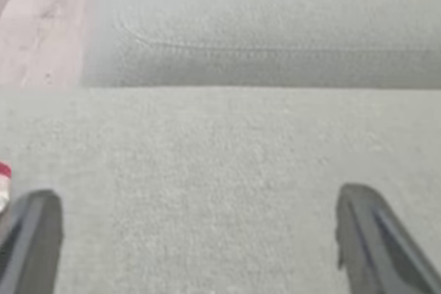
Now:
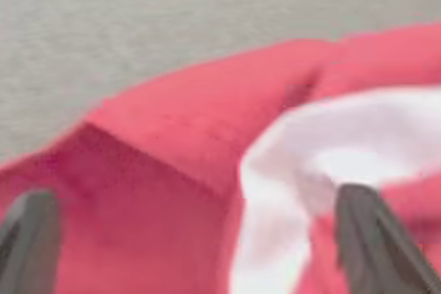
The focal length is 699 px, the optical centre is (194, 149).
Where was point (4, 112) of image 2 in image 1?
[313, 230]
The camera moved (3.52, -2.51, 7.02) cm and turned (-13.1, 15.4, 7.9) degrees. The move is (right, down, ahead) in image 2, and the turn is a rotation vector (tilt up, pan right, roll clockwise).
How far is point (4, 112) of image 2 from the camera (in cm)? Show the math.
In image 1: (313, 230)
Lens distortion: small
Without the rotation = (313, 230) rotated by (13.1, -15.4, -7.9) degrees = (122, 65)
Parallax in x = 122 − 4 = 118 px
Pixels from centre = 122 − 194 = -72 px
Depth = (focal length × move right − pixels from centre × move ahead) / parallax = (699 × 3.52 − (-72) × 7.02) / 118 = (2460.48 − (-505.44)) / 118 = 2965.92 / 118 = 25.1 cm
